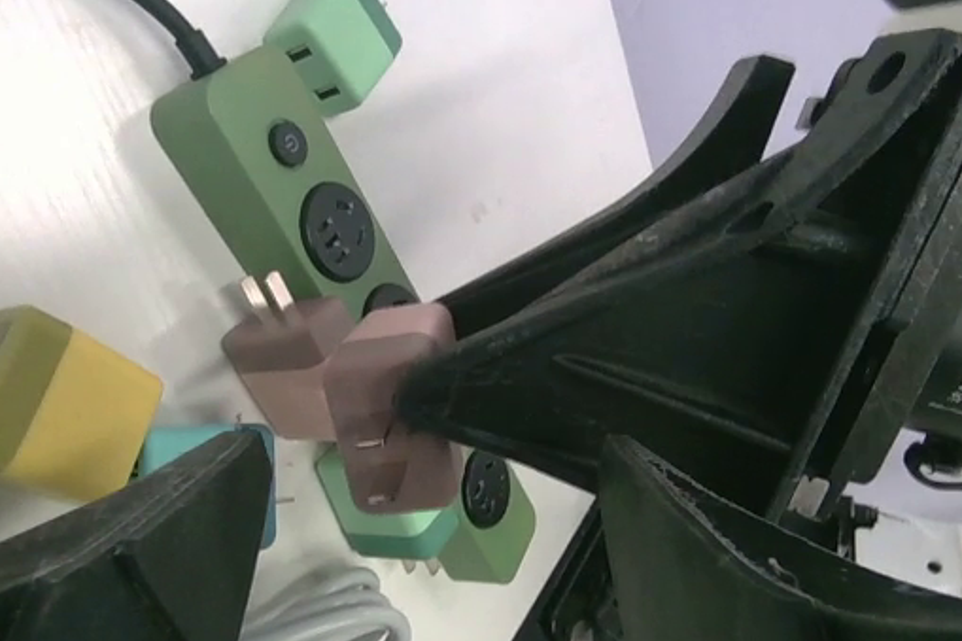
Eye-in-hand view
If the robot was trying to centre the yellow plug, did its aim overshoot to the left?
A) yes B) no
B)
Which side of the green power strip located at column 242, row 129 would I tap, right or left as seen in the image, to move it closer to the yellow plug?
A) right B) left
A)
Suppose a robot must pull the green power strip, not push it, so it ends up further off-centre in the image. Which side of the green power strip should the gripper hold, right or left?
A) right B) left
B)
